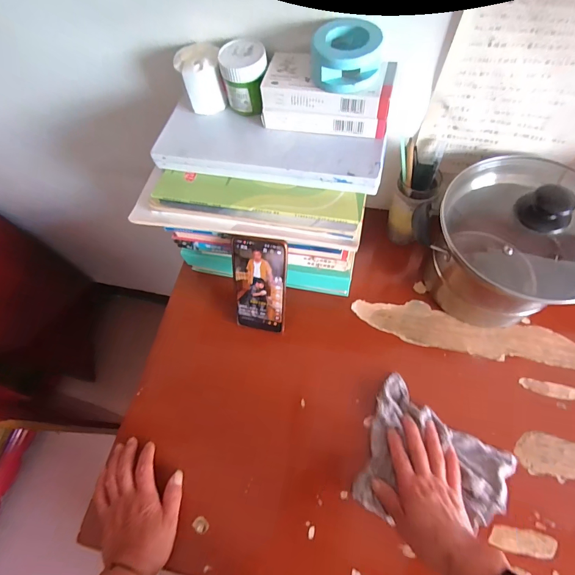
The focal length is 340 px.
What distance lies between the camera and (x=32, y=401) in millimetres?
1345

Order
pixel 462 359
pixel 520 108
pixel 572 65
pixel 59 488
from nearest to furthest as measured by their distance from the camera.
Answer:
pixel 572 65
pixel 520 108
pixel 462 359
pixel 59 488

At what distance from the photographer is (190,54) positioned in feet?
1.371

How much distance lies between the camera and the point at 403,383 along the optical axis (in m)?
0.491

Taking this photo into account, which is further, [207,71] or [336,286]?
[336,286]

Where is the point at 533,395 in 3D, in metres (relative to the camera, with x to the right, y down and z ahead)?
(0.343, 0.150, 0.479)

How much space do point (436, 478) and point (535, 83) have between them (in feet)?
1.560

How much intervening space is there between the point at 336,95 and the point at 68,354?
1.524 meters

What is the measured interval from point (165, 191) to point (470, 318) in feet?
1.571

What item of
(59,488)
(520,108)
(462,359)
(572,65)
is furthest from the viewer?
(59,488)

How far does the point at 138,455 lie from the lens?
0.473m

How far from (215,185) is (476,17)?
32.7cm

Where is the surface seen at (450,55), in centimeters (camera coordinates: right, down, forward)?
(18.1, -25.7, 38.0)

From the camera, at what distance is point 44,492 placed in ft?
4.204

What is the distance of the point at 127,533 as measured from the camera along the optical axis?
16.19 inches

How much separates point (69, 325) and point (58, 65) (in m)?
0.969

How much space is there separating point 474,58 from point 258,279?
0.361 m

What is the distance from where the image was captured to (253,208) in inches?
15.86

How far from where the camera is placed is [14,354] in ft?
4.211

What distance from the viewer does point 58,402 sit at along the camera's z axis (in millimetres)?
1419

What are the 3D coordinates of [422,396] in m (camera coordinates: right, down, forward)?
(0.189, 0.153, 0.483)

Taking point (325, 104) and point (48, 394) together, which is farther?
point (48, 394)

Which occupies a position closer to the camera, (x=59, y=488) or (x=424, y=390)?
(x=424, y=390)
